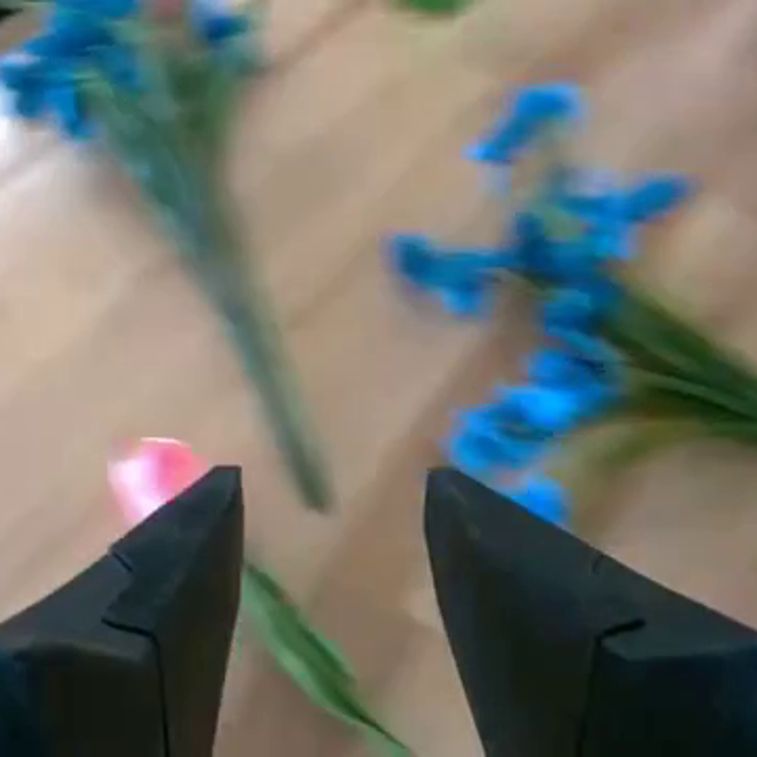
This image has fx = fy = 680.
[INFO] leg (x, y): no leg in view
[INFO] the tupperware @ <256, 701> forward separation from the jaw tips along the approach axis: no tupperware visible
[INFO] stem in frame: yes
